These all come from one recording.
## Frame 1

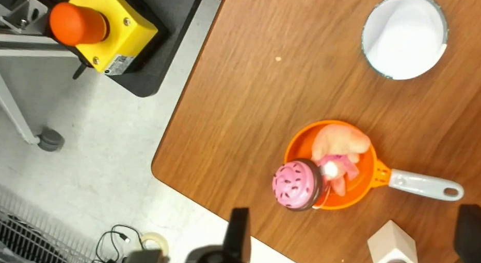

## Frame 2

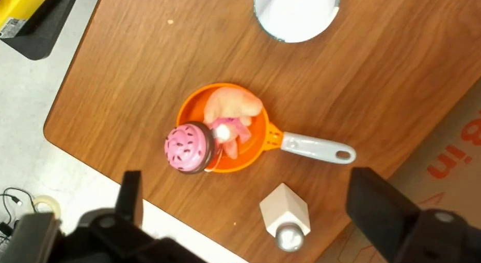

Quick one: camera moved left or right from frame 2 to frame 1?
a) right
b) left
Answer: b
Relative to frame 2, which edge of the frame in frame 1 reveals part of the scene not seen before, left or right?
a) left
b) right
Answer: a
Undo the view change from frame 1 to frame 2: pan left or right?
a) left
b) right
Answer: a
